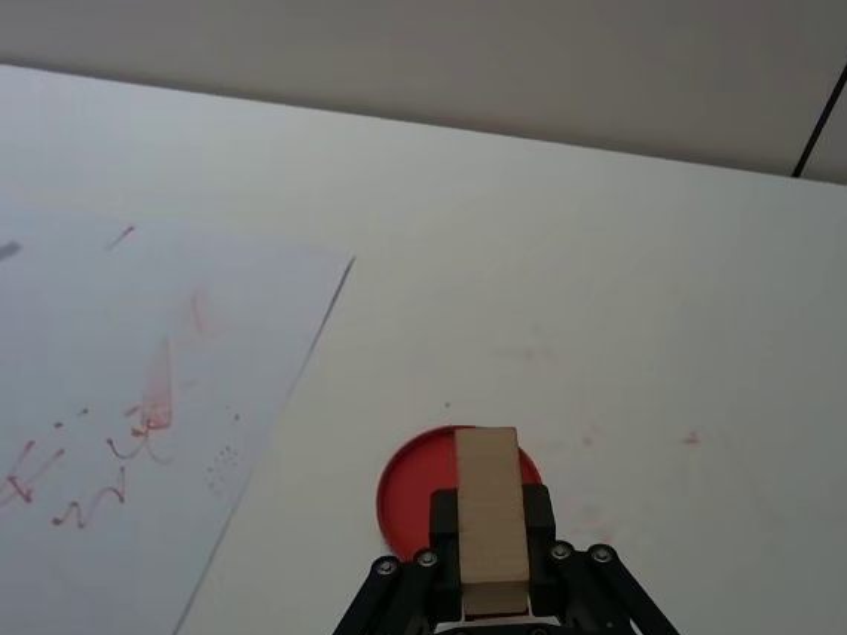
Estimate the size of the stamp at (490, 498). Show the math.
True size ≈ 4.8 cm
Opposite edges: (487, 428), (496, 612)
Size in the image = √((496 − 487)² + (612 − 428)²) = 184 px
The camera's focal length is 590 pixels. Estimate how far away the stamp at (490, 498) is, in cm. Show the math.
Distance = focal length × true size ÷ size in the image = 590 × 4.8 ÷ 184 = 15.4 cm
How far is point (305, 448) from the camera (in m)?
0.244
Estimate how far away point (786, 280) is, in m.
0.319
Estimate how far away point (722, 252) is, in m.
0.330
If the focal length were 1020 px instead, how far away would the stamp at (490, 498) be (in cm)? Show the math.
Distance = focal length × true size ÷ size in the image = 1020 × 4.8 ÷ 184 = 26.6 cm
